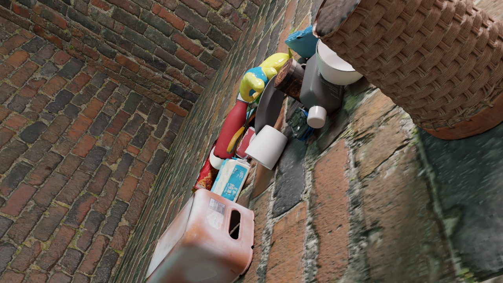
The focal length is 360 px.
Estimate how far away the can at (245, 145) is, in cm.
110.5
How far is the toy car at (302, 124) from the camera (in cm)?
82.3
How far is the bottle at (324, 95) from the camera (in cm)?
76.9
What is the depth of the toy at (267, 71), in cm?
112.7
